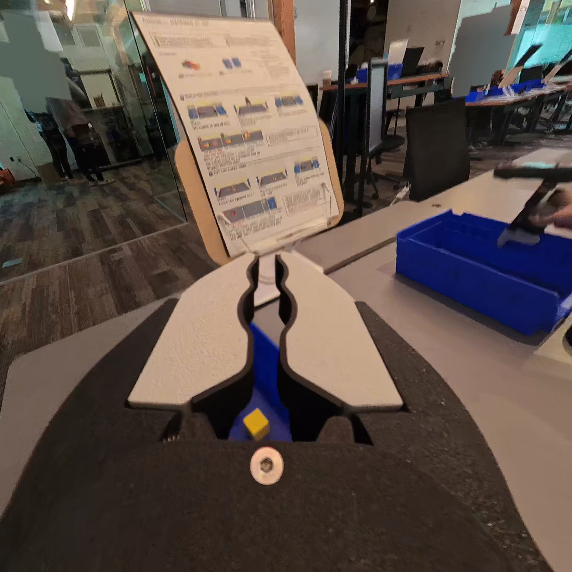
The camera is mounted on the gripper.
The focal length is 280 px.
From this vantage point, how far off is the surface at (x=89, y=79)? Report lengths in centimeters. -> Along the camera's viewing axis, the surface at (x=89, y=79) is 405.4 centimeters out.
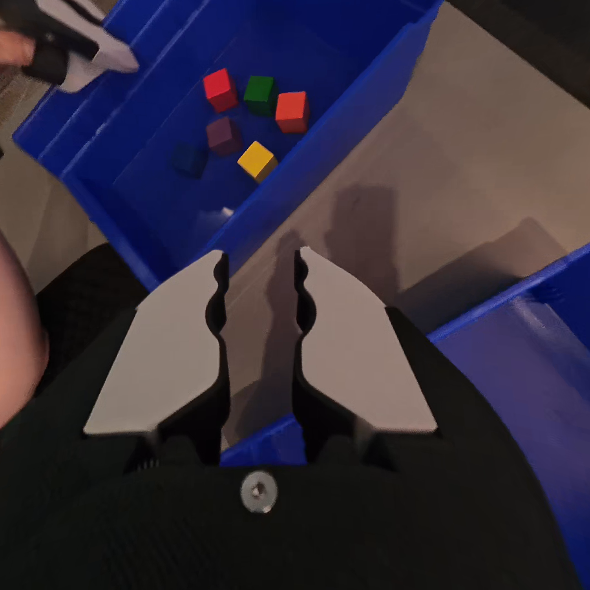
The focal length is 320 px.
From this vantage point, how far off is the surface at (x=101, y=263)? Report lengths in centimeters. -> Along the camera's viewing axis, the surface at (x=101, y=263) is 30.9 centimeters out.
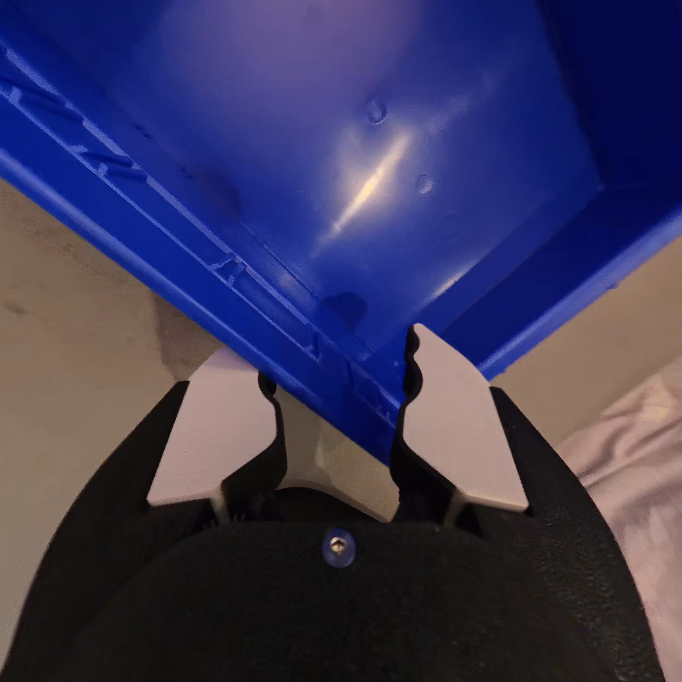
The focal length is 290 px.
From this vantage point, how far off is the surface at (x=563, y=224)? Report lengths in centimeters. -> Along the camera's viewing axis, the surface at (x=563, y=224) is 19.4 centimeters out.
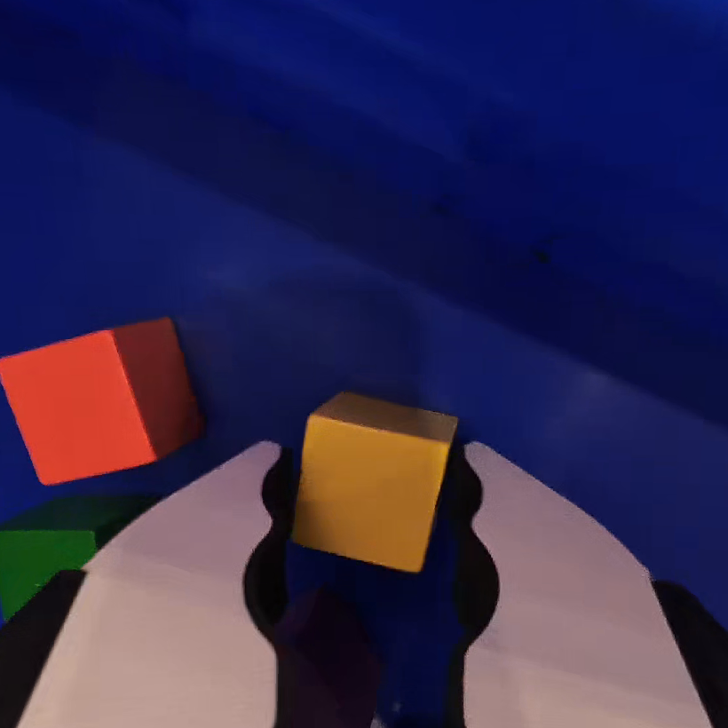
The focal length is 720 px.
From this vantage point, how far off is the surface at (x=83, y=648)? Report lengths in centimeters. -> Along the camera's viewing axis, the surface at (x=83, y=648) is 7.7 centimeters out.
